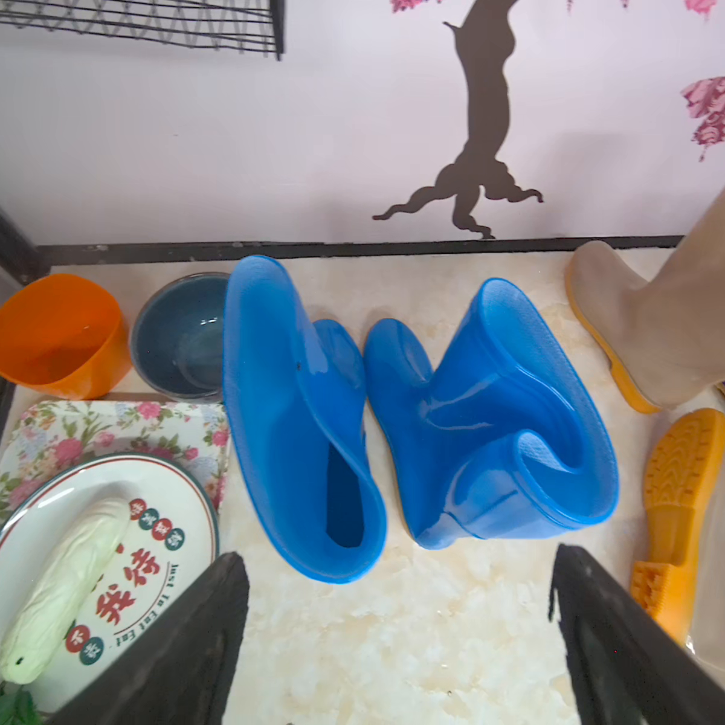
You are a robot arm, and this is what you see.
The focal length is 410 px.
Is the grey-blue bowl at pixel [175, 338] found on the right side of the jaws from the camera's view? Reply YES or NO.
NO
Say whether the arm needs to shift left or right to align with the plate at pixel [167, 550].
left
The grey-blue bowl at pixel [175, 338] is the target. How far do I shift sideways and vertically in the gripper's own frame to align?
24.3 cm to the left; 10.6 cm down
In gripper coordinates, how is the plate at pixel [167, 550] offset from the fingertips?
21.5 cm to the left; 24.4 cm down; 19.8 cm forward
